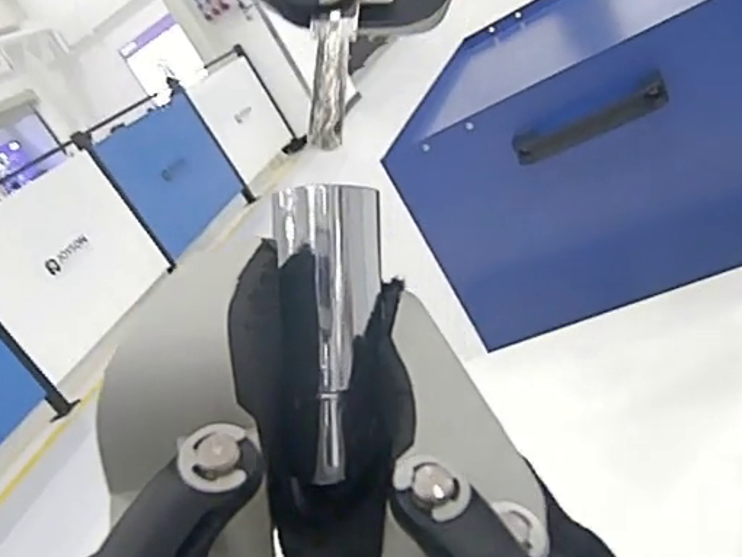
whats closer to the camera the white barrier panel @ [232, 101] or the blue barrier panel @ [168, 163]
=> The blue barrier panel.
